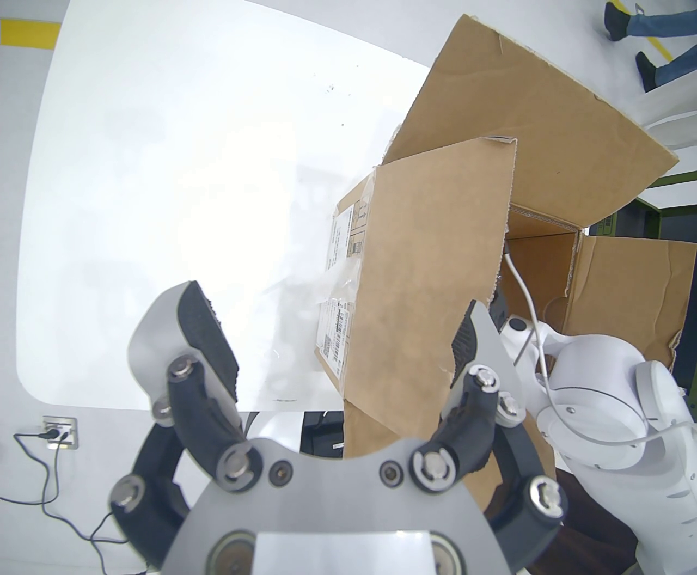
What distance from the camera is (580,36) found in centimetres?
144.0

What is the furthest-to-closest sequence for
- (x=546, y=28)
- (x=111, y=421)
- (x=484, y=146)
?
(x=546, y=28) → (x=111, y=421) → (x=484, y=146)

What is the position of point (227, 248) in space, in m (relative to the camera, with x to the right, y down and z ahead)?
(-0.157, -0.061, 0.367)

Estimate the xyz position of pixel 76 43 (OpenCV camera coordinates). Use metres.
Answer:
(-0.343, -0.325, 0.288)

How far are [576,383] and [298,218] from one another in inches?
14.57

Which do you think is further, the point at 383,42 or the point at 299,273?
the point at 383,42

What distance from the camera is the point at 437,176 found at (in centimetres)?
18.8

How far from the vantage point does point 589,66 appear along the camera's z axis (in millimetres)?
1478

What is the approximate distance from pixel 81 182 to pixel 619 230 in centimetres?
157.8

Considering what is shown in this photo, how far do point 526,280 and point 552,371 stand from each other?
0.674 feet

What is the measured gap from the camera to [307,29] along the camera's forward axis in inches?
14.40

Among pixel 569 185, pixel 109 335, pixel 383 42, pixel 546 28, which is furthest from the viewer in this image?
pixel 546 28

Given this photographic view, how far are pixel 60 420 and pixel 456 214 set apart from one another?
3.934 feet

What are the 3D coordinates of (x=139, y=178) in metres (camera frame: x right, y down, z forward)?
(-0.262, -0.148, 0.329)

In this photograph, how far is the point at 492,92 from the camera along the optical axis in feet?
0.612

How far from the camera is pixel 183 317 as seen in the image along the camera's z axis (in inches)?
3.59

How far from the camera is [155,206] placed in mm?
337

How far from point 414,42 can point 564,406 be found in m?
1.527

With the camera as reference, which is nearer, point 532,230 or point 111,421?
point 532,230

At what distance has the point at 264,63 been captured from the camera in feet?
1.169

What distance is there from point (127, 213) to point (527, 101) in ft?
1.474

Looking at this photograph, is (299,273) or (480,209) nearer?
(480,209)

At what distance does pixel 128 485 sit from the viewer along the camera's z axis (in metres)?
0.063
